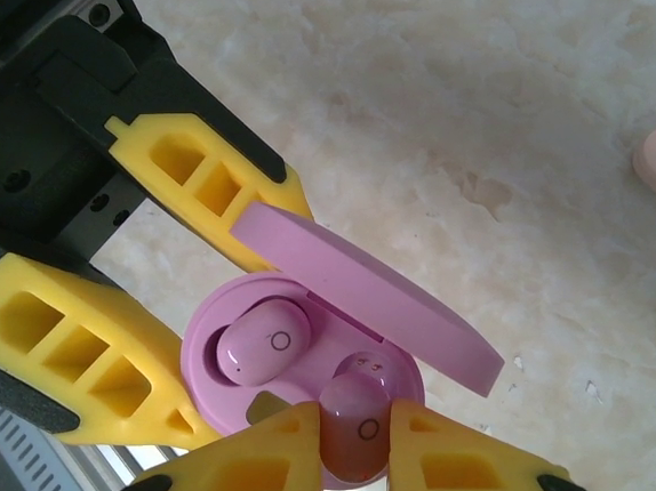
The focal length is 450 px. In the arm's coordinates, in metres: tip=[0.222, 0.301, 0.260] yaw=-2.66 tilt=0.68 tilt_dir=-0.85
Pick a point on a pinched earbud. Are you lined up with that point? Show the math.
Pinched earbud: pixel (356, 418)
Spot straight below the gripper: (356, 426)
Gap right in the picture ≈ 0.001 m
Gap up in the picture ≈ 0.003 m
Picture right, in the arm's axes = (cos(yaw), sin(yaw)) = (cos(-2.66), sin(-2.66)) = (-0.886, -0.463)
Picture up, in the arm's axes = (-sin(yaw), cos(yaw)) = (0.463, -0.886)
Move = gap right × picture right + gap up × picture up = 0.001 × (-0.886, -0.463) + 0.003 × (0.463, -0.886) = (0.001, -0.003) m
Goal = tip + move = (0.222, 0.301) + (0.001, -0.003) = (0.223, 0.298) m
Length of the move = √(0.001² + (-0.003)²) = 0.003 m
Lined up (within 0.02 m)? 0.003 < 0.02, so yes
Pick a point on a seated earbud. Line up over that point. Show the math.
Seated earbud: pixel (262, 338)
Spot straight below the gripper: (356, 426)
Gap right in the picture ≈ -0.018 m
Gap up in the picture ≈ 0.019 m
Picture right, in the arm's axes = (cos(yaw), sin(yaw)) = (cos(-2.66), sin(-2.66)) = (-0.886, -0.463)
Picture up, in the arm's axes = (-sin(yaw), cos(yaw)) = (0.463, -0.886)
Move = gap right × picture right + gap up × picture up = -0.018 × (-0.886, -0.463) + 0.019 × (0.463, -0.886) = (0.025, -0.008) m
Goal = tip + move = (0.222, 0.301) + (0.025, -0.008) = (0.247, 0.293) m
Length of the move = √(0.025² + (-0.008)²) = 0.026 m
Lined up already (within 0.02 m)? 0.026 ≥ 0.02, so no
